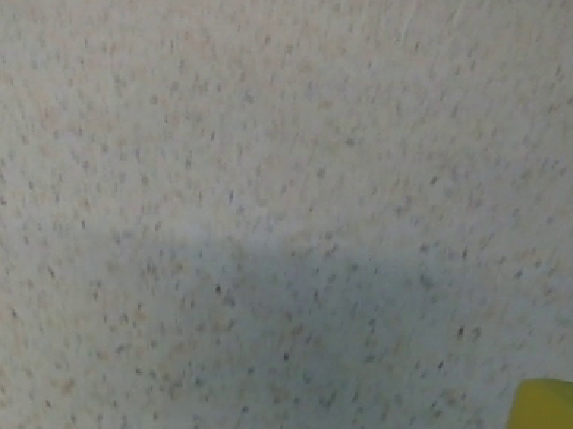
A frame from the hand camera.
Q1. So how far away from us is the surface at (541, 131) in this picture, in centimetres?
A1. 31.5

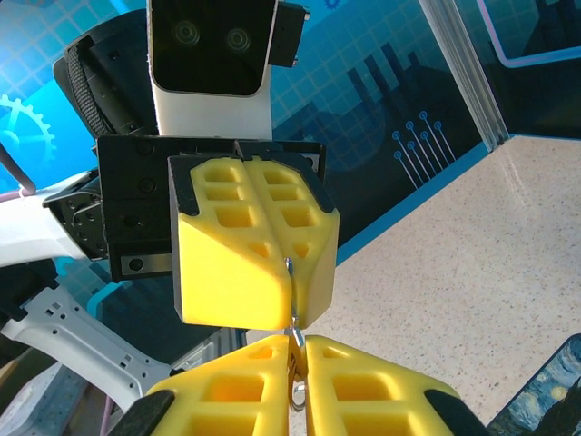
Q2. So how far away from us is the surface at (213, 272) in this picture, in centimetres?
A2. 9.7

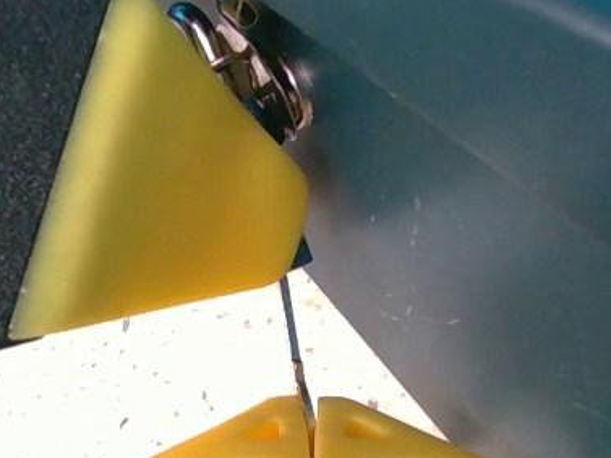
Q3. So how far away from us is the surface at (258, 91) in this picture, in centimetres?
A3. 9.4

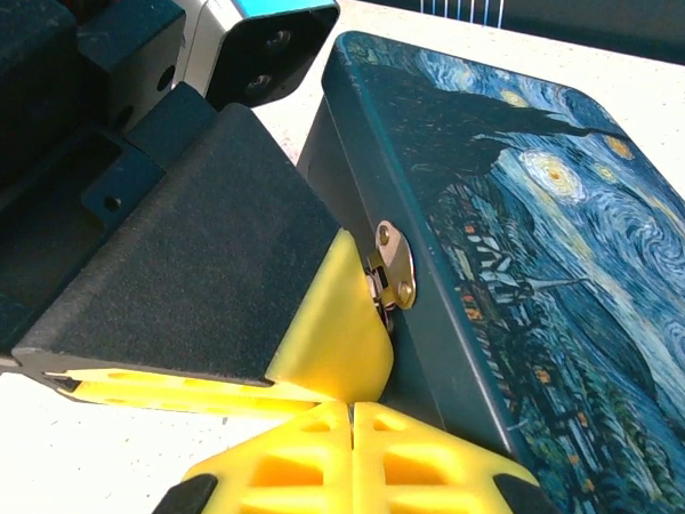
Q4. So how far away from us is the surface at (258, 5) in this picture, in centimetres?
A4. 11.2

